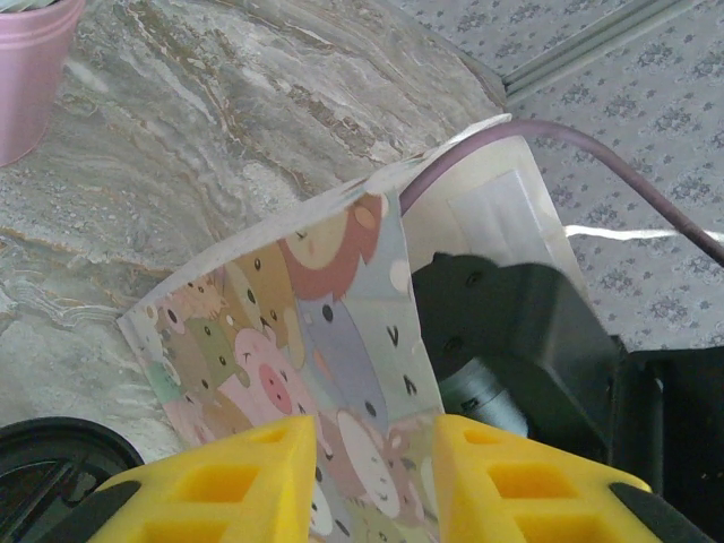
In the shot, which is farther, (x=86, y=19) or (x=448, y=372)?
(x=86, y=19)

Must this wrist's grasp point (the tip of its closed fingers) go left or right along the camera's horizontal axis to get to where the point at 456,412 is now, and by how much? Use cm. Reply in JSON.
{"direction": "right", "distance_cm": 2.6}

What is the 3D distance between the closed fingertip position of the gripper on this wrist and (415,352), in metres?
0.03

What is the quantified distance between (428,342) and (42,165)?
30.8 cm

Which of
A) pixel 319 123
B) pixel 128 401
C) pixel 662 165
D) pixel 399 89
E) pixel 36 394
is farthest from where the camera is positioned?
pixel 662 165

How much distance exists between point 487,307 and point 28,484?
0.625ft

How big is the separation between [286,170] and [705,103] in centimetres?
64.5

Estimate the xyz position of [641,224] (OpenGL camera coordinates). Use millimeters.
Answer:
(445, 77, -714)

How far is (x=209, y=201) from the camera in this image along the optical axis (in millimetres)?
381

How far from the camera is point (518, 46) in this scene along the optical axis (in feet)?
2.60

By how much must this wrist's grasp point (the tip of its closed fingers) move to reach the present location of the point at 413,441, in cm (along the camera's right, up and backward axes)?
(1.3, -1.7, -4.2)

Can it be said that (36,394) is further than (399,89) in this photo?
No

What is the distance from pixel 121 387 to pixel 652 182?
77.8cm

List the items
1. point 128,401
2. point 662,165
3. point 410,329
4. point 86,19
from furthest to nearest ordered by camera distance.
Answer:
point 662,165, point 86,19, point 128,401, point 410,329

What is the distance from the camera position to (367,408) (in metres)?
0.15

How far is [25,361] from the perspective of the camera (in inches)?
10.80

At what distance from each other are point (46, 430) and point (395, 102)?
52.9 cm

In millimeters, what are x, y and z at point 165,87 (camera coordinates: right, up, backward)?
(-172, 158, -376)

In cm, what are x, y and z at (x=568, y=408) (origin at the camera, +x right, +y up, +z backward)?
(5.9, -4.0, -12.9)

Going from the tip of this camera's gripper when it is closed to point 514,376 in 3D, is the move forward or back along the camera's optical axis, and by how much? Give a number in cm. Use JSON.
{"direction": "forward", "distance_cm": 3.5}

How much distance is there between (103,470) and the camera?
19.1 cm

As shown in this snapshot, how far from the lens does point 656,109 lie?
707 mm

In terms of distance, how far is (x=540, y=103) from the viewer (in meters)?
0.85

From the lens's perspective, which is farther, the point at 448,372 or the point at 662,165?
the point at 662,165

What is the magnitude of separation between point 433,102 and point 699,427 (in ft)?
1.95

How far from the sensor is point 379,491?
0.501 ft

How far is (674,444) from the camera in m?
0.15
